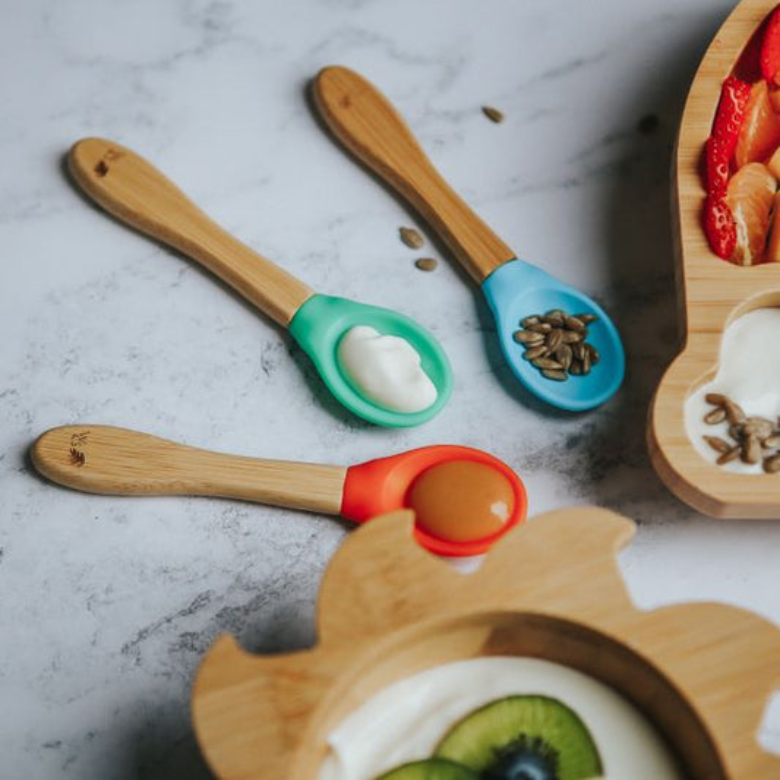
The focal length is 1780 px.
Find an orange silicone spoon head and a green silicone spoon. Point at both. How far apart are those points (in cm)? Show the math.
Orange silicone spoon head: pixel (403, 482), depth ≈ 47.9 cm
Green silicone spoon: pixel (253, 275), depth ≈ 50.3 cm
Offset across the image ≈ 7.1 cm
Depth offset = 50.3 − 47.9 = 2.4 cm
Distance = √(offset across the image² + depth offset²) = √(7.1² + 2.4²) = 7.5 cm
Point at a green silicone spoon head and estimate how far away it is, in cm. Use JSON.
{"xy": [347, 316], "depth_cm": 50.1}
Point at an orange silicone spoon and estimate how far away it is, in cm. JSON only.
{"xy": [265, 477], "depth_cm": 47.4}
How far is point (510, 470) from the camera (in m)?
0.481
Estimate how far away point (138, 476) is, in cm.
47.5
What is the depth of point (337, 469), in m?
0.477
